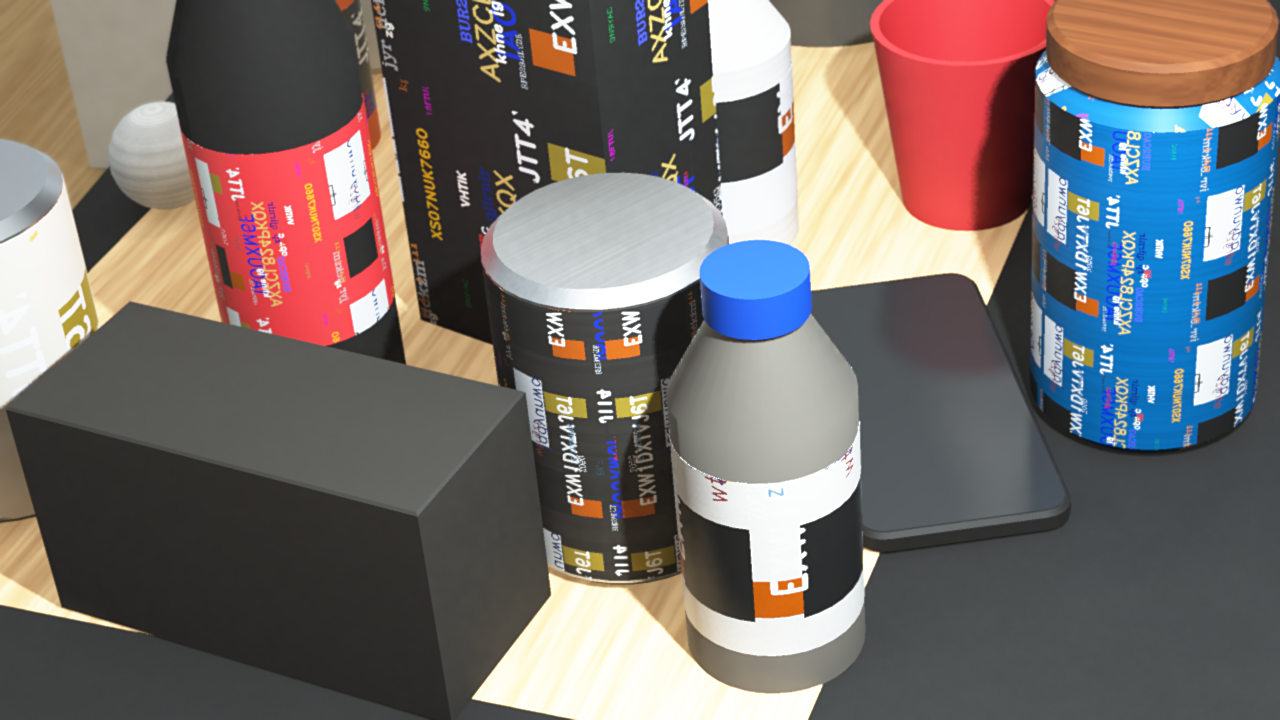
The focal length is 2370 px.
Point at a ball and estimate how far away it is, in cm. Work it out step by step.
Position in the image: (151, 157)
Endpoints: (136, 108), (157, 208)
Apparent size = sqrt((157 - 136)^2 + (208 - 108)^2) = 102 px
Real size ≈ 4.0 cm
Depth = focal length * real size / apparent size = 2370 * 4.0 / 102 = 92.9 cm
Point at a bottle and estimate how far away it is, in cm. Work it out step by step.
Position in the image: (767, 479)
Endpoints: (673, 471), (860, 462)
Apparent size = sqrt((860 - 673)^2 + (471 - 462)^2) = 187 px
Real size ≈ 5.3 cm
Depth = focal length * real size / apparent size = 2370 * 5.3 / 187 = 67.2 cm
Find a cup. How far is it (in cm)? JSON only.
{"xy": [961, 105], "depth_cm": 85.6}
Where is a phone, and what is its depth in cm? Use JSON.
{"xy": [939, 416], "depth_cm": 78.6}
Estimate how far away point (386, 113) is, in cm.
100.8
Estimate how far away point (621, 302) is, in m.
0.677
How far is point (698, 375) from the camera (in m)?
0.650
